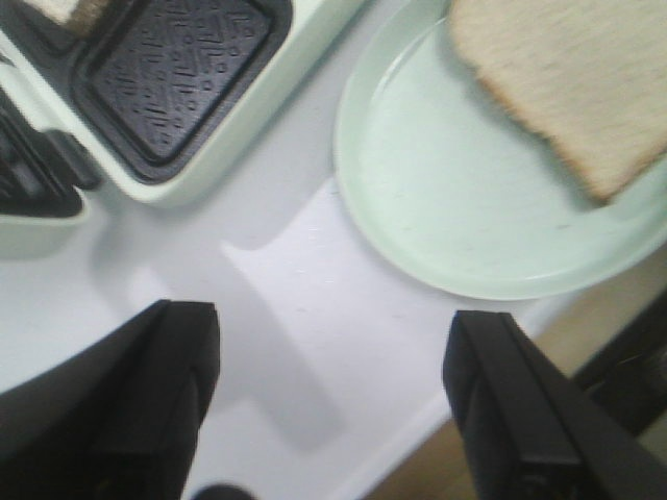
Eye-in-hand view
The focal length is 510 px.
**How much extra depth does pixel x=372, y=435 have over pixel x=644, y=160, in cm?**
About 4.7 cm.

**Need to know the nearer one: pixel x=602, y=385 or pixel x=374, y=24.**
Pixel x=602, y=385.

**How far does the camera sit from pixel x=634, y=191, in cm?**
About 25.5 cm.

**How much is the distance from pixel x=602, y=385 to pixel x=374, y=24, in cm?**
About 24.3 cm.

